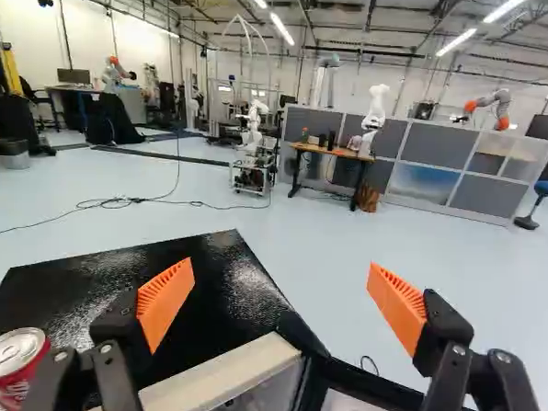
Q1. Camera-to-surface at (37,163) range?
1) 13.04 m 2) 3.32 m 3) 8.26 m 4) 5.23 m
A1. 2)

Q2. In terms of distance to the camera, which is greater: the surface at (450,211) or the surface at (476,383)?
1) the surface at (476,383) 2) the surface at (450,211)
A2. 2)

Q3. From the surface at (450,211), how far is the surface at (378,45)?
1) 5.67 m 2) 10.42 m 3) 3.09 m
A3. 1)

